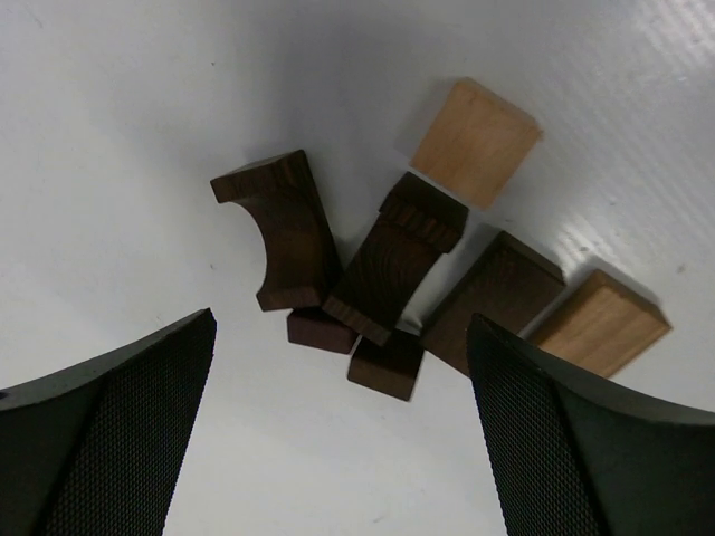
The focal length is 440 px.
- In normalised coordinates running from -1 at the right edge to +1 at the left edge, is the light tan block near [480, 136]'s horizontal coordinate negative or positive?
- Negative.
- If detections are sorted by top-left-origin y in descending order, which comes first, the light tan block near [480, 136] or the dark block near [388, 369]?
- The dark block.
